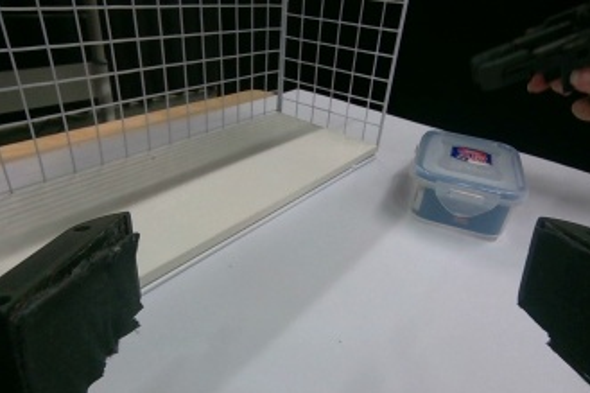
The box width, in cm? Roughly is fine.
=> 9 centimeters
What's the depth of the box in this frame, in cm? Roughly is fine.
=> 32 centimeters
